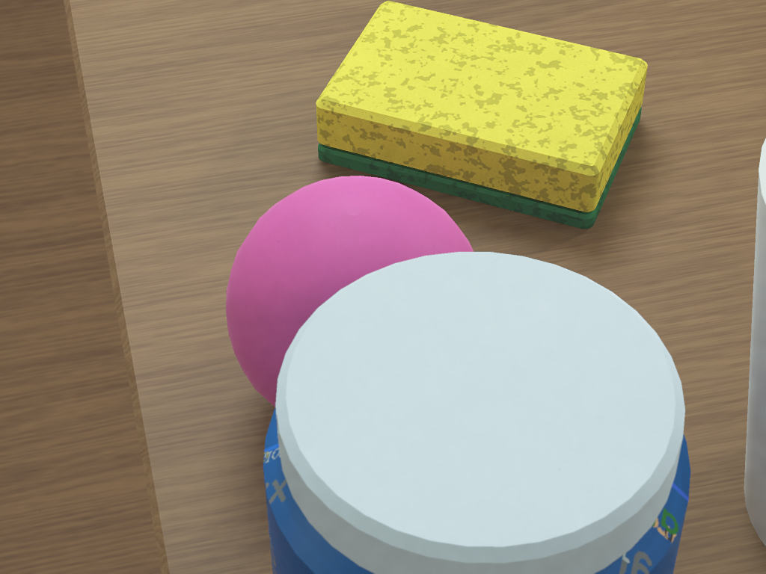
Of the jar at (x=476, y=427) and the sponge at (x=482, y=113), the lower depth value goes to the jar.
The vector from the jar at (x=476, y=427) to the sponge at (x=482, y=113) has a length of 8 inches.
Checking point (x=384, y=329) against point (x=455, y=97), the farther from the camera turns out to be point (x=455, y=97).
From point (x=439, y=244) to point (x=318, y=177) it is 4 inches.
